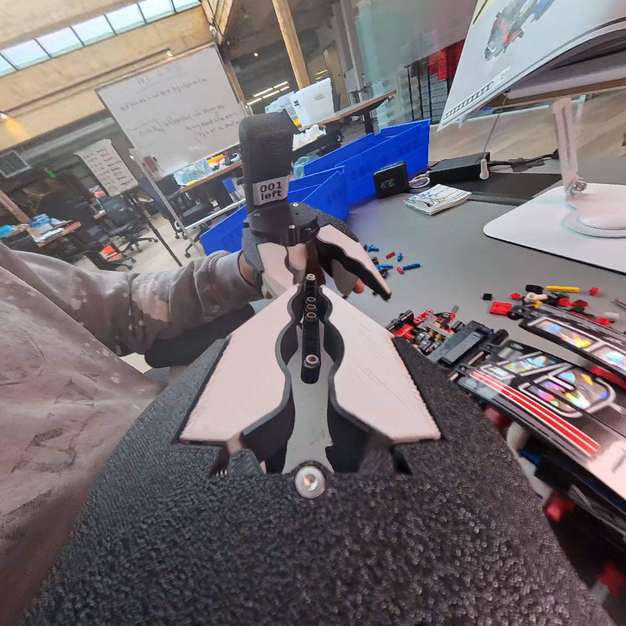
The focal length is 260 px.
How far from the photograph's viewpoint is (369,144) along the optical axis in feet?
2.682

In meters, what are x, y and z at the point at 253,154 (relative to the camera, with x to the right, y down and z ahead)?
(-0.051, -0.135, 0.224)

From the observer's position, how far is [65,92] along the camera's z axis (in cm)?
499.7

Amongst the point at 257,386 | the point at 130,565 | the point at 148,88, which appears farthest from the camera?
the point at 148,88

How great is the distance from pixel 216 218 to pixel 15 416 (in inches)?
160.86

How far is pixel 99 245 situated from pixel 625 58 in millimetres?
5072

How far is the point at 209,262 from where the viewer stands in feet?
1.219

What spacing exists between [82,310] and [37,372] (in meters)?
0.129

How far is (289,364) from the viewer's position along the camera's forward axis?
0.313 meters

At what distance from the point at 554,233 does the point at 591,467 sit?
32.2cm

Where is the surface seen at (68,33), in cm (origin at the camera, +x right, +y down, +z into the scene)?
(-422.5, -484.1, 454.7)

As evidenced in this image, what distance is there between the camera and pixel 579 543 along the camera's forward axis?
0.135 meters

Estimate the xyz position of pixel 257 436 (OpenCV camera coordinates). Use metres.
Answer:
(-0.014, 0.031, 0.066)

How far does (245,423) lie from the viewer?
0.219 feet

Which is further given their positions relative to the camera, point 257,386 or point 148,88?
point 148,88

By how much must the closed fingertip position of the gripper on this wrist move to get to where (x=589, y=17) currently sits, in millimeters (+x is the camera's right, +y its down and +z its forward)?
(196, -196, 34)

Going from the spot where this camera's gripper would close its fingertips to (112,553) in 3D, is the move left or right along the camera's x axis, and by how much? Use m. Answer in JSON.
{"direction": "left", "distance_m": 0.033}

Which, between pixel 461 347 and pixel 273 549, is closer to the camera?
pixel 273 549

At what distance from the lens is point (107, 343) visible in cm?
37.4

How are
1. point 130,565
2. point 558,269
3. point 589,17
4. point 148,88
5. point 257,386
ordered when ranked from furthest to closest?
1. point 148,88
2. point 558,269
3. point 589,17
4. point 257,386
5. point 130,565

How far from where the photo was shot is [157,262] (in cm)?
389.1

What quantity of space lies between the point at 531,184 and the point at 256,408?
22.96 inches

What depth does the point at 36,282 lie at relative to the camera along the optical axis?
0.305 metres

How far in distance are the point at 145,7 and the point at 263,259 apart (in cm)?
774.0

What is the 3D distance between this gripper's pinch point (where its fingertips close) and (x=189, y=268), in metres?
0.297

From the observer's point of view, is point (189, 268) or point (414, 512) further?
point (189, 268)

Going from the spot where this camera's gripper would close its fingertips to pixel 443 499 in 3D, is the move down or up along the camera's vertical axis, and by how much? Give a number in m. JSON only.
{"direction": "down", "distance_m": 0.049}
